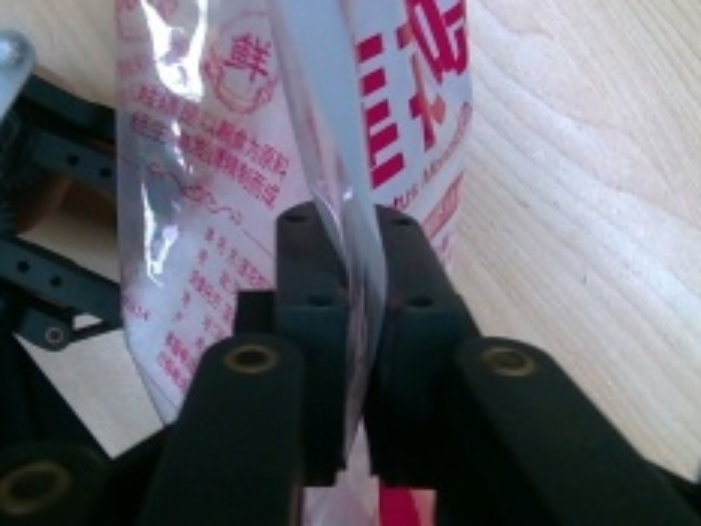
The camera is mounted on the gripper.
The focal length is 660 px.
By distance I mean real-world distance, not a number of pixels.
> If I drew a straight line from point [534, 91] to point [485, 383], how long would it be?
9.7 inches
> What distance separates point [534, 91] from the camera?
11.5 inches
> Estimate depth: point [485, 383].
2.8 inches
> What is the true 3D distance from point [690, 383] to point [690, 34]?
6.1 inches
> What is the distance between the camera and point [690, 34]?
11.7 inches
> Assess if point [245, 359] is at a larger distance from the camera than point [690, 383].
Nope
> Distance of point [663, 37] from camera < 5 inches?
Nope
